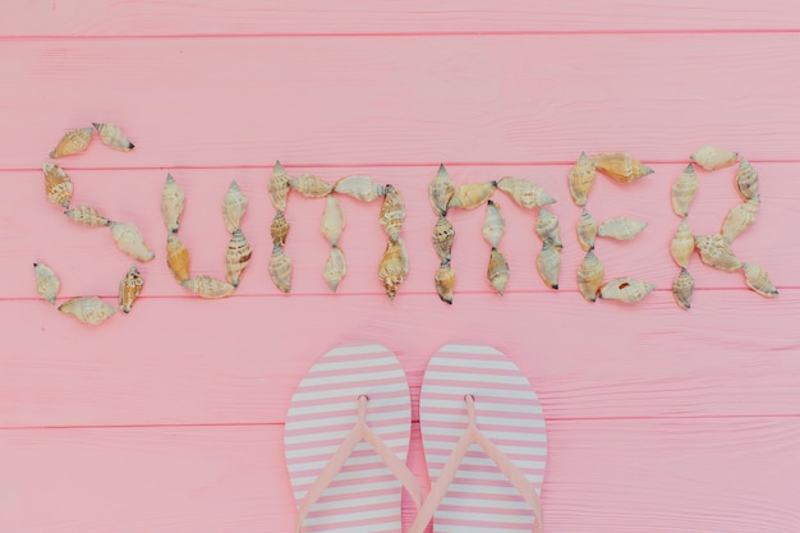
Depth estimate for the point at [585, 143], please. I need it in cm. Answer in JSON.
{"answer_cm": 73.6}
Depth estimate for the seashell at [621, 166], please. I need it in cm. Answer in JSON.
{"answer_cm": 72.7}
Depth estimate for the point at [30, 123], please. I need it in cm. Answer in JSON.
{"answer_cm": 73.5}
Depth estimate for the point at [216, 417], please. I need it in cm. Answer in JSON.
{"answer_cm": 72.7}
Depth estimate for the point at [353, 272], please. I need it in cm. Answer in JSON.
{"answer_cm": 73.3}
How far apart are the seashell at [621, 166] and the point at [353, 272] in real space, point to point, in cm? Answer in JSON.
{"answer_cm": 21.6}
